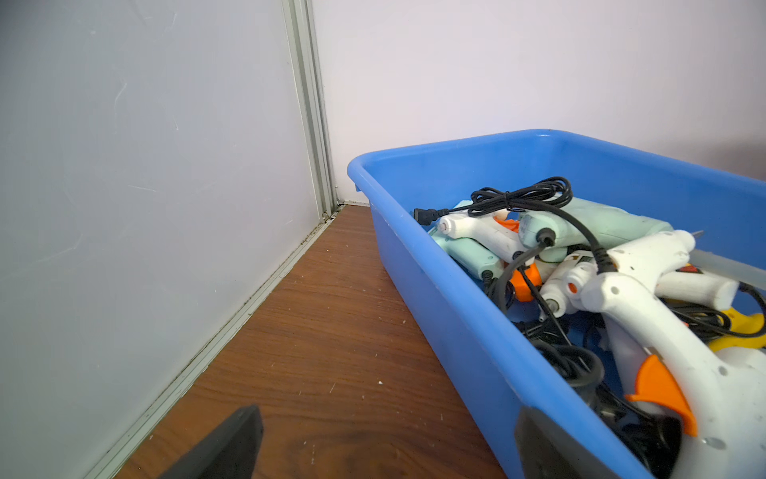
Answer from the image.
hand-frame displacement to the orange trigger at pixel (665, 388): Right: 162 mm, down: 42 mm, forward: 43 mm
